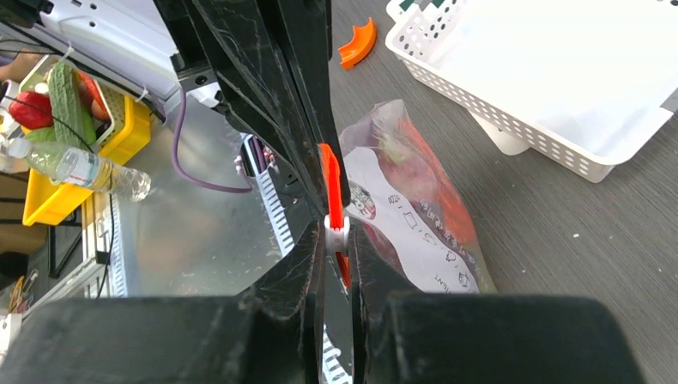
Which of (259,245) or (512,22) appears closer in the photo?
(512,22)

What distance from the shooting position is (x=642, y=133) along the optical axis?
0.30 meters

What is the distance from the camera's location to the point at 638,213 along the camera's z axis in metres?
0.35

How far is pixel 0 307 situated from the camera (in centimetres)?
254.0

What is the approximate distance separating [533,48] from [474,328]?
512 mm

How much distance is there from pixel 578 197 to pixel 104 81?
0.82 m

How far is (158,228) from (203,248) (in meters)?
0.14

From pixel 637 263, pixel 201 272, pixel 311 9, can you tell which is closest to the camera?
pixel 311 9

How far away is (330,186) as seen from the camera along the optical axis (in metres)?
0.14

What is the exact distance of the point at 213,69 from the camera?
0.17 metres

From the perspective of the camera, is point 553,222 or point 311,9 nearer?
point 311,9

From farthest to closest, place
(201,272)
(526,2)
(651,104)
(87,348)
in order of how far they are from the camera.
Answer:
(201,272), (526,2), (651,104), (87,348)

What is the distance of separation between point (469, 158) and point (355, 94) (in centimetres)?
20.9

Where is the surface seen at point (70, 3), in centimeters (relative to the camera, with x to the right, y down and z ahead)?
(-29.1, -20.5, 40.1)

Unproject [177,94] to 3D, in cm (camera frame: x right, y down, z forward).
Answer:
(-35.6, -21.5, 81.5)

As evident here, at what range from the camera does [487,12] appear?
0.50m

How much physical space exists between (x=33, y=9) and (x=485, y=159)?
1.685ft

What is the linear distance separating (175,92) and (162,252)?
1.195 feet

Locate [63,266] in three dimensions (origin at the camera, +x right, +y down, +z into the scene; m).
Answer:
(-1.710, 0.463, 2.306)

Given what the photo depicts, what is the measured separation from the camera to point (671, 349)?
314 mm

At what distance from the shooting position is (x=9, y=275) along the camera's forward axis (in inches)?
99.20

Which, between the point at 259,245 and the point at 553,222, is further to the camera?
the point at 259,245

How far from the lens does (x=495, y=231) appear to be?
413 millimetres
